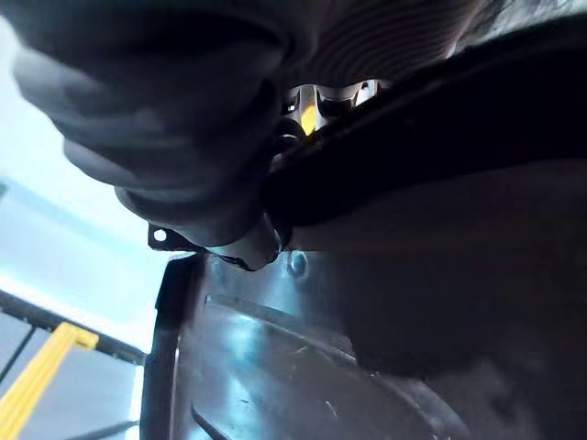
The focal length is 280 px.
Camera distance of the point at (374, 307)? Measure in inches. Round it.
4 inches
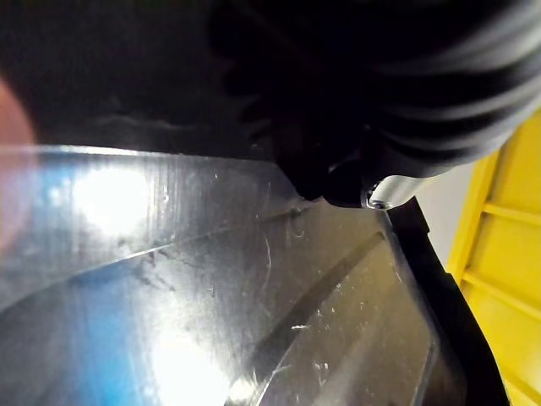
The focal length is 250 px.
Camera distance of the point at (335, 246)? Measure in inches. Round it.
4 inches
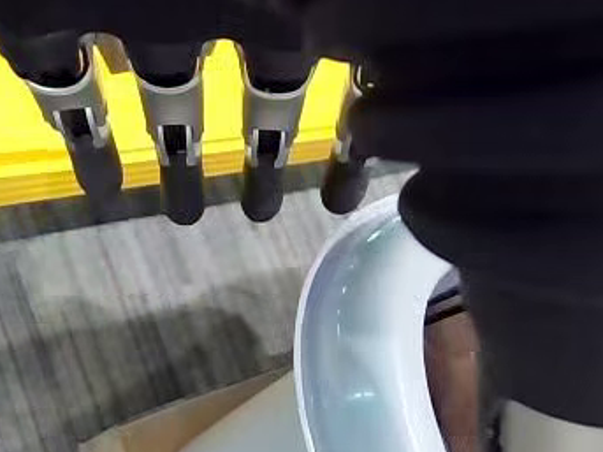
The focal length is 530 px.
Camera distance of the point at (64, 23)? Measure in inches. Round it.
4 inches
